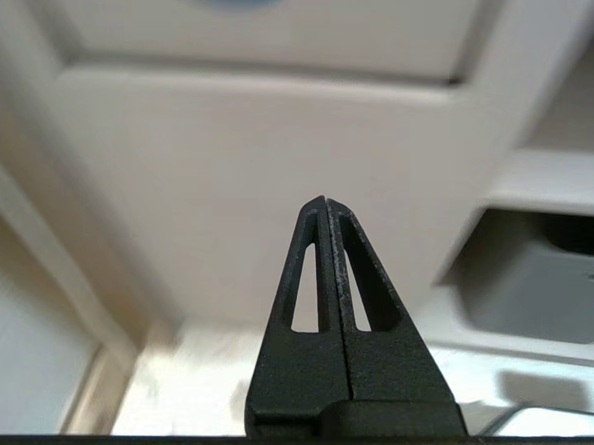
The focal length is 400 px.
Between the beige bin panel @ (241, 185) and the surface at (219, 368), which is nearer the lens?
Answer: beige bin panel @ (241, 185)
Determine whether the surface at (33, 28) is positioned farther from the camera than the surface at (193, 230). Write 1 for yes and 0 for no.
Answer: 0
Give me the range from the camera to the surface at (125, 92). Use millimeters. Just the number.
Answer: 314
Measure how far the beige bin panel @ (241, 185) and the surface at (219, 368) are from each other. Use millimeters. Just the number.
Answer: 494
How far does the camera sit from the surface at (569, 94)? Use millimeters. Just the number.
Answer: 467
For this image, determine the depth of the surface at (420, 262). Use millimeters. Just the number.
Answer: 472
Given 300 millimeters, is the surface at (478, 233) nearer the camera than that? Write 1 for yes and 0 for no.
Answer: 0
